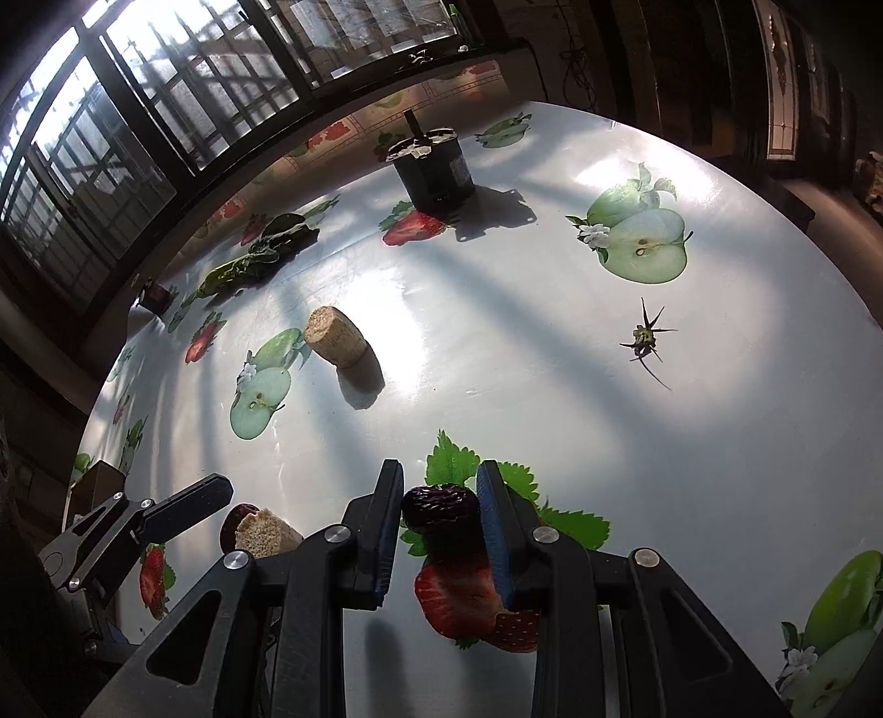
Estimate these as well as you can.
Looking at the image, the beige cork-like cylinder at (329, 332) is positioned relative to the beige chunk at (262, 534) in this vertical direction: up.
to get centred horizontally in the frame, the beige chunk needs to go right.
